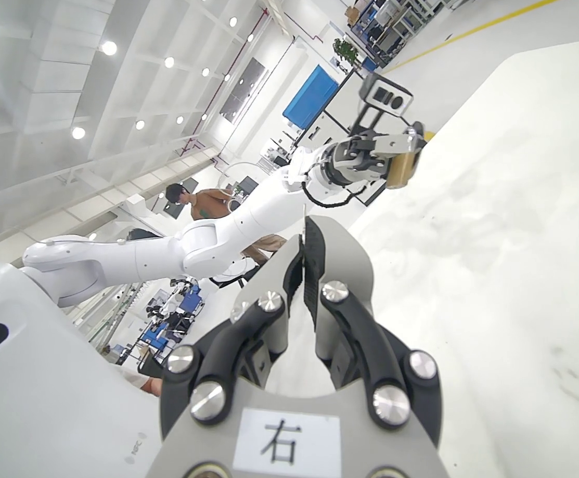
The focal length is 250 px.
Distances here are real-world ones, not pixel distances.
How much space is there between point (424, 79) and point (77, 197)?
6227 millimetres

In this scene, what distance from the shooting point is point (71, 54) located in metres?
2.829

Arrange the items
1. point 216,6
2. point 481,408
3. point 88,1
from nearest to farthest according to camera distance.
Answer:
point 481,408
point 88,1
point 216,6

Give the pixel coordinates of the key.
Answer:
(304, 211)

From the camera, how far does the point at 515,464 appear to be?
0.161 meters

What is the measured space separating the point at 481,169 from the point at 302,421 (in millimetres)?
443

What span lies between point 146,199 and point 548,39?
663.9cm

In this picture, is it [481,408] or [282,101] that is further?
[282,101]

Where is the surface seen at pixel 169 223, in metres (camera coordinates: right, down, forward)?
(-2.696, -0.365, 5.637)

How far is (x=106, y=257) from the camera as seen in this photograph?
469 mm

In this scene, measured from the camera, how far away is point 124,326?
4546 mm

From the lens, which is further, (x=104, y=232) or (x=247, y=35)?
(x=247, y=35)

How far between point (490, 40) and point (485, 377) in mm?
3690

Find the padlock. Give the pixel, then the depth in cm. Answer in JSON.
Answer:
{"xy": [400, 167], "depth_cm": 25.7}

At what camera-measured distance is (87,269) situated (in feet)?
1.515

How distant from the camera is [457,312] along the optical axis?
275 mm

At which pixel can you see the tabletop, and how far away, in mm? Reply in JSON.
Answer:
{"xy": [499, 241], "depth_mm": 276}

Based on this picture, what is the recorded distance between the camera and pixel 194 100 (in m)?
5.706

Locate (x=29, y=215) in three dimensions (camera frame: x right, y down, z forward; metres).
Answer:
(-4.226, -0.384, 3.765)

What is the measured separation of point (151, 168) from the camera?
5.958m
